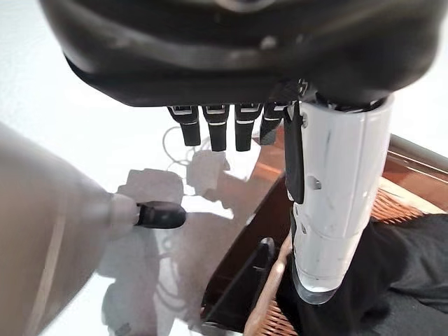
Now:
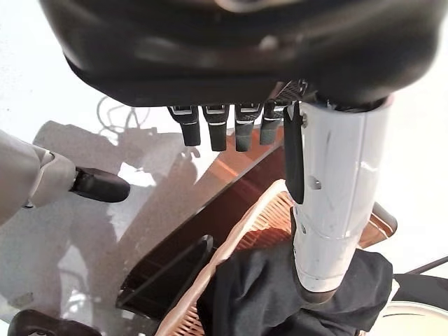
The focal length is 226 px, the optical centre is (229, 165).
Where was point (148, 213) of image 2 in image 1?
[208, 230]
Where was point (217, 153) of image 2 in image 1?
[256, 158]
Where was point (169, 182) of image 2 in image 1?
[219, 197]
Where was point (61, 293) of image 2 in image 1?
[152, 319]
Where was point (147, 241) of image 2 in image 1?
[213, 257]
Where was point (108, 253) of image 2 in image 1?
[182, 274]
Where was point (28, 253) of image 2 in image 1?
[117, 287]
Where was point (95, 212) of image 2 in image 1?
[162, 239]
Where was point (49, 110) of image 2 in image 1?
[105, 160]
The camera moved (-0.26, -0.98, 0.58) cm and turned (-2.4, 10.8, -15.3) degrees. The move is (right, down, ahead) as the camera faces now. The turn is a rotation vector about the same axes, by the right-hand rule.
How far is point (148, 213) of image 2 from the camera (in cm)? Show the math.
In image 1: (208, 230)
Lens distortion: small
Without the rotation = (208, 230) rotated by (2.4, -10.8, 15.3) degrees = (149, 209)
Parallax in y = 209 - 213 = -4 px, too small to triangulate
Depth ≈ 54.4 cm
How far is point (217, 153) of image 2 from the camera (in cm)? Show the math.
In image 1: (256, 158)
Lens distortion: small
Without the rotation = (256, 158) rotated by (2.4, -10.8, 15.3) degrees = (216, 150)
Parallax in y = 150 - 153 = -3 px, too small to triangulate
Depth ≈ 63.1 cm
